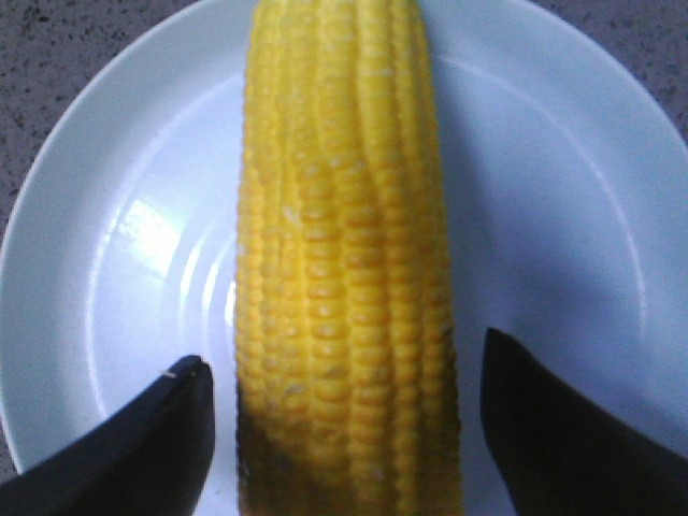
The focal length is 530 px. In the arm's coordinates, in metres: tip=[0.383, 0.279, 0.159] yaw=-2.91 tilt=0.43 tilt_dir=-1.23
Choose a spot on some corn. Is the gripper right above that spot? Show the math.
Corn: pixel (347, 373)
Spot straight below the gripper: (354, 390)
Error right in the picture ≈ -0.001 m
Error up in the picture ≈ 0.006 m
Picture right, in the arm's axes = (cos(yaw), sin(yaw)) = (cos(-2.91), sin(-2.91)) = (-0.973, -0.230)
Picture up, in the arm's axes = (-sin(yaw), cos(yaw)) = (0.230, -0.973)
Move = error right × picture right + error up × picture up = -0.001 × (-0.973, -0.230) + 0.006 × (0.230, -0.973) = (0.002, -0.006) m
Goal = tip + move = (0.383, 0.279) + (0.002, -0.006) = (0.385, 0.273) m
Distance to move = √(0.002² + (-0.006)²) = 0.006 m
Lined up (within 0.02 m)? 0.006 < 0.02, so yes
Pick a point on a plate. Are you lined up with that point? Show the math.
Plate: pixel (567, 163)
Spot straight below the gripper: (354, 390)
Error right in the picture ≈ 0.058 m
Error up in the picture ≈ 0.055 m
Picture right, in the arm's axes = (cos(yaw), sin(yaw)) = (cos(-2.91), sin(-2.91)) = (-0.973, -0.230)
Picture up, in the arm's axes = (-sin(yaw), cos(yaw)) = (0.230, -0.973)
Move = error right × picture right + error up × picture up = 0.058 × (-0.973, -0.230) + 0.055 × (0.230, -0.973) = (-0.044, -0.067) m
Goal = tip + move = (0.383, 0.279) + (-0.044, -0.067) = (0.339, 0.212) m
Distance to move = √((-0.044)² + (-0.067)²) = 0.080 m
Lined up (within 0.02 m)? 0.080 ≥ 0.02, so no
